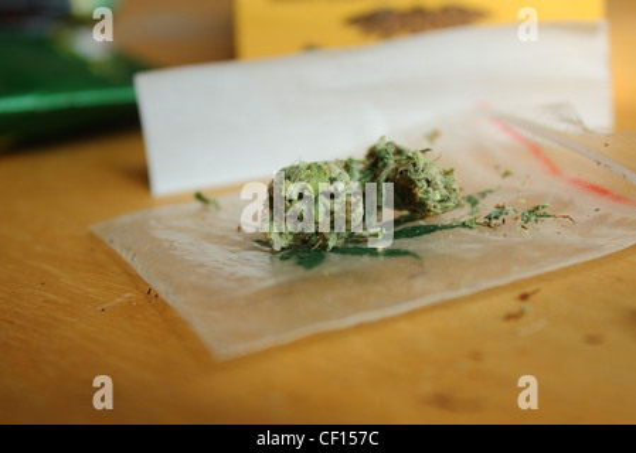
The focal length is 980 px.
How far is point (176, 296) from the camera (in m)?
0.107
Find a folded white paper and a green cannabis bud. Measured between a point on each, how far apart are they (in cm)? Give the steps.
Folded white paper: pixel (356, 98), depth ≈ 15.4 cm
Green cannabis bud: pixel (344, 197), depth ≈ 11.2 cm
Difference in the image plane ≈ 1.7 cm
Depth difference = 15.4 - 11.2 = 4.2 cm
Distance = √(difference in the image plane² + depth difference²) = √(1.7² + 4.2²) = 4.5 cm
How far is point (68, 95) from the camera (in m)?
0.173
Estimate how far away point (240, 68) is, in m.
0.152
